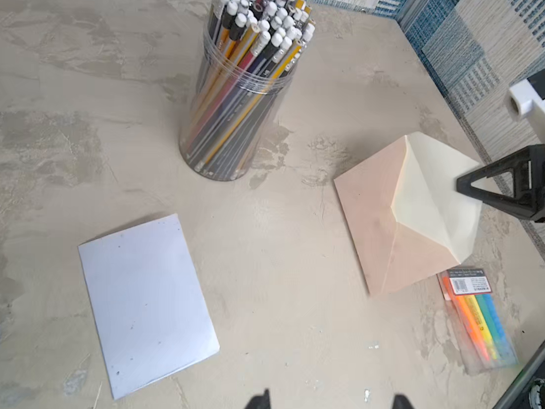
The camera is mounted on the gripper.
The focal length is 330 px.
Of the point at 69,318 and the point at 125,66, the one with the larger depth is the point at 125,66.
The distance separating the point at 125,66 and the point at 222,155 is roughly 16.6 cm.
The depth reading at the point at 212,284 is 34.4 cm.
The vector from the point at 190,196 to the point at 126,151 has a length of 7.6 cm.
